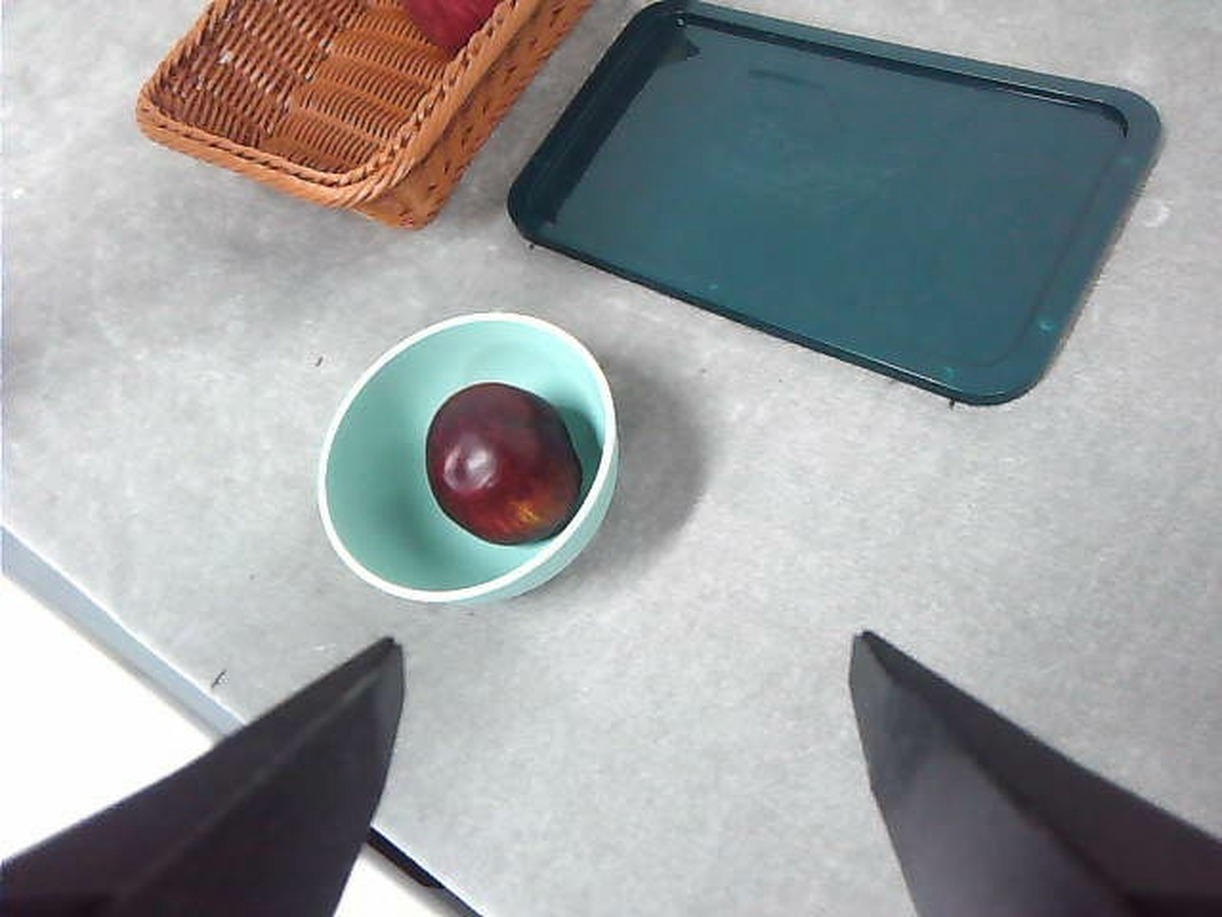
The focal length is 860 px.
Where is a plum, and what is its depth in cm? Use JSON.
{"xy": [501, 461], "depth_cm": 32.0}
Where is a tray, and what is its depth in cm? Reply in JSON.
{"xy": [850, 191], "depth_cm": 39.4}
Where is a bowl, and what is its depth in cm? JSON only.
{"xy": [365, 480], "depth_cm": 35.2}
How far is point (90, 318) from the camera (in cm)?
49.6
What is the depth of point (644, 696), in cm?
32.7
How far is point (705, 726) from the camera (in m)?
0.317
